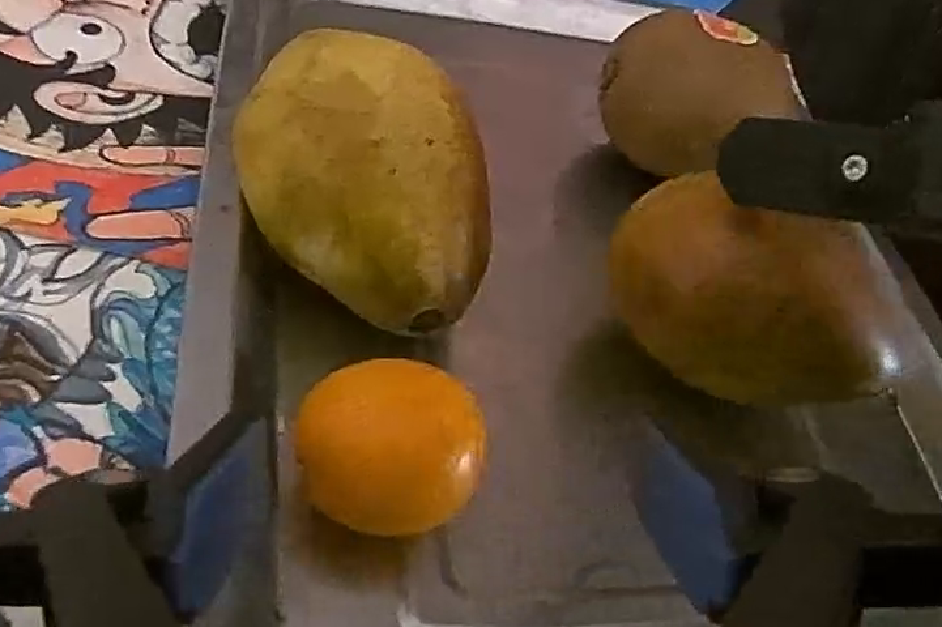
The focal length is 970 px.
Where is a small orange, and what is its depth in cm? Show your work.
Location: (388, 436)
Edge pixels: (389, 359), (389, 536)
Size in the image = 536 - 359 = 177 px
Physical size ~ 3.2 cm
Distance from the camera = focal length * physical size / size in the image = 970 * 3.2 / 177 = 17.5 cm
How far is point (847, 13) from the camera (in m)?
0.935
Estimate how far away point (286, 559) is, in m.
0.166
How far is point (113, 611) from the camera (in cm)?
7.2
